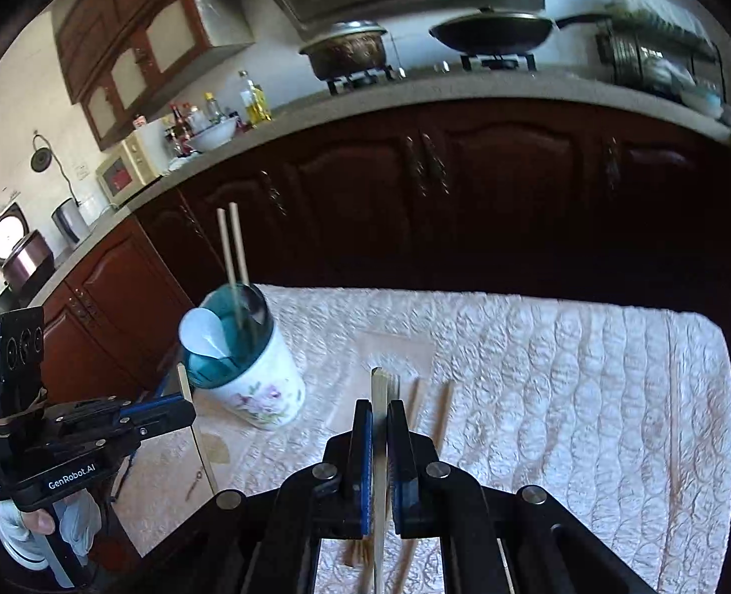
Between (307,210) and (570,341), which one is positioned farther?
(307,210)

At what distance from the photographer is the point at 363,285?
3.098 feet

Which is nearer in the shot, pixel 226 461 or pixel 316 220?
pixel 226 461

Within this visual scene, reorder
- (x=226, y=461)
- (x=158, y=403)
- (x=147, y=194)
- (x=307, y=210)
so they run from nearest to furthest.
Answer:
(x=158, y=403) → (x=226, y=461) → (x=307, y=210) → (x=147, y=194)

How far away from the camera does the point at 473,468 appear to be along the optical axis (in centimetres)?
24.1

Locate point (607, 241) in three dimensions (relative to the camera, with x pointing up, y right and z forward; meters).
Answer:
(0.154, 0.578, 0.568)

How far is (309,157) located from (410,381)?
1.986ft

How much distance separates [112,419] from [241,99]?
1.36 metres

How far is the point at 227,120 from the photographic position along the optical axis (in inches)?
30.62

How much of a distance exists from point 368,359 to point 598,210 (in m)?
0.62

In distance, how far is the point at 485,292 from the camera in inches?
31.92

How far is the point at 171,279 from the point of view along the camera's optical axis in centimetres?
123.7

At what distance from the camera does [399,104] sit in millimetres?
537

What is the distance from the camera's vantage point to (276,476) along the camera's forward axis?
0.28 meters

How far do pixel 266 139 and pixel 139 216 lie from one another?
0.79 m

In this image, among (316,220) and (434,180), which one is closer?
(434,180)

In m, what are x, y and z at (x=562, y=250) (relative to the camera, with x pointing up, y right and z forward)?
(0.128, 0.478, 0.640)

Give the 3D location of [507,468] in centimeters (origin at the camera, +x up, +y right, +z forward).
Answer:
(-15.6, 13.2, 23.1)

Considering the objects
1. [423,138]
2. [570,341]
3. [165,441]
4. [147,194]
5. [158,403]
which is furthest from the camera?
[147,194]

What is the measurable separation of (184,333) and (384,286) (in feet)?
2.20

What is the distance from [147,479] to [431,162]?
0.79 meters

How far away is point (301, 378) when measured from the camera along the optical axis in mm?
368

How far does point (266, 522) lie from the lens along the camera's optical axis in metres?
0.06
